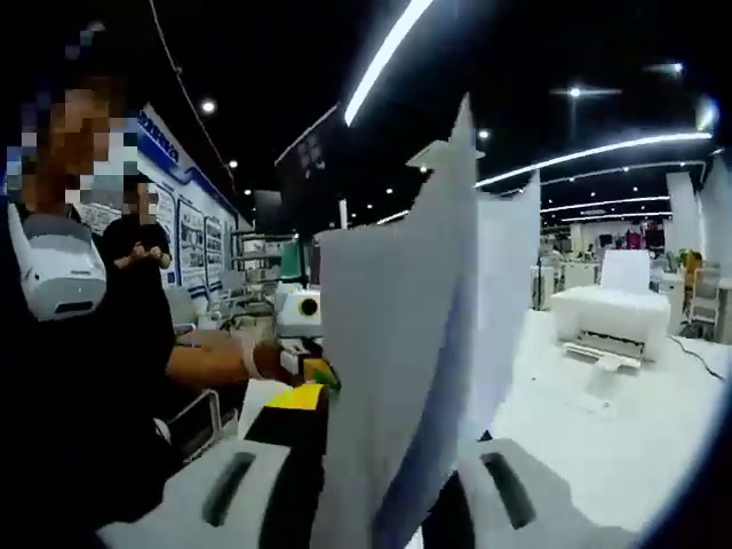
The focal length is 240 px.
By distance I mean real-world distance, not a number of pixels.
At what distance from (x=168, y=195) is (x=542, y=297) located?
5.200 m

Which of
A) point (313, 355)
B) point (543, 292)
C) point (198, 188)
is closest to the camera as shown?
point (313, 355)

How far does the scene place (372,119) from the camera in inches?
103.65

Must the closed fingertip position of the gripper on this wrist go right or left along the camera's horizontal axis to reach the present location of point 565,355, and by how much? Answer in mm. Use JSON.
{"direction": "right", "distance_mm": 524}

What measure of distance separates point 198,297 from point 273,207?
1950 mm

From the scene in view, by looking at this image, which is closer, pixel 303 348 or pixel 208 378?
pixel 303 348

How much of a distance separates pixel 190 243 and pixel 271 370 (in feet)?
10.067

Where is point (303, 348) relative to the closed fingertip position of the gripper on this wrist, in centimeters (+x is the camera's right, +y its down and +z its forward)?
(-8.8, 3.0, 14.8)

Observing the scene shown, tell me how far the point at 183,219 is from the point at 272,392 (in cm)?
285.7

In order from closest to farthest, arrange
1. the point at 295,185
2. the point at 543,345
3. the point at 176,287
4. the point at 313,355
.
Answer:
the point at 313,355 < the point at 543,345 < the point at 295,185 < the point at 176,287

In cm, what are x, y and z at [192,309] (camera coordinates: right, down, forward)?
(-193.7, 35.5, 215.5)

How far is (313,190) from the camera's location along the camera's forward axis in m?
0.961

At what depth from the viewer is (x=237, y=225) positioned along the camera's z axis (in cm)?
502.0

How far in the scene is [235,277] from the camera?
4178 mm

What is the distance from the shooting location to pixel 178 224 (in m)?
2.113

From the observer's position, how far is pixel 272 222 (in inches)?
67.37

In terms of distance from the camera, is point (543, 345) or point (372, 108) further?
point (372, 108)

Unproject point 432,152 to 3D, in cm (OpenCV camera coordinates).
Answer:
(93.5, -176.6, 298.7)

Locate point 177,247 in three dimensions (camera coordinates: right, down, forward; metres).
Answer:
(-2.136, -0.338, 2.092)

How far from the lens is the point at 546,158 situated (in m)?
2.860

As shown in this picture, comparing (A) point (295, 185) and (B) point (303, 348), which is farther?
(A) point (295, 185)

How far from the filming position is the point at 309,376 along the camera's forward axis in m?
0.228

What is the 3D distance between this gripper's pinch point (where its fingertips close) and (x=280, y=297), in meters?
0.227

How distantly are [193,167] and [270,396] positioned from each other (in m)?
3.411

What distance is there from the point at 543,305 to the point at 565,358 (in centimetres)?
356.1

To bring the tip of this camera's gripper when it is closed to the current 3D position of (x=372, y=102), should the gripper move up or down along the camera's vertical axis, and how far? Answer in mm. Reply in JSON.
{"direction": "up", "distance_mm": 2111}

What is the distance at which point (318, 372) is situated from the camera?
21.7 cm
